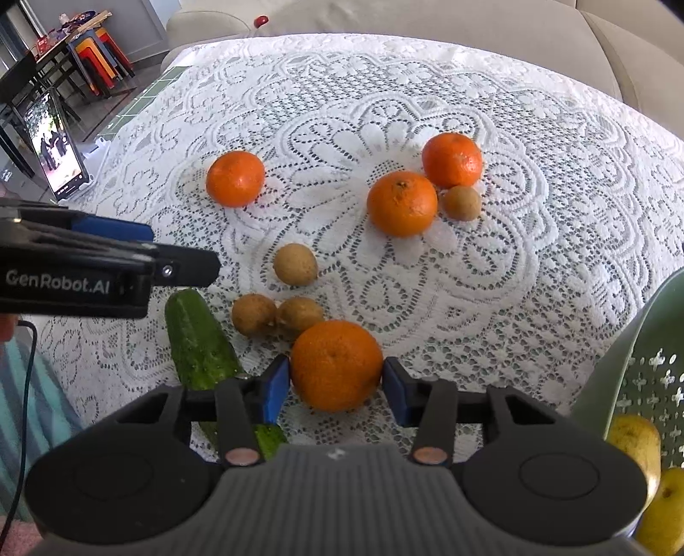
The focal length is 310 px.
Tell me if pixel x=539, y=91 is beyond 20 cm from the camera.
yes

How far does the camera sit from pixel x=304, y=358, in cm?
13.9

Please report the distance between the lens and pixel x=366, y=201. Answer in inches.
8.8

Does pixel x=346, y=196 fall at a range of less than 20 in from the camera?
yes

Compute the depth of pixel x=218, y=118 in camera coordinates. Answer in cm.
32.1

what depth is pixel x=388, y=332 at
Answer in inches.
7.2

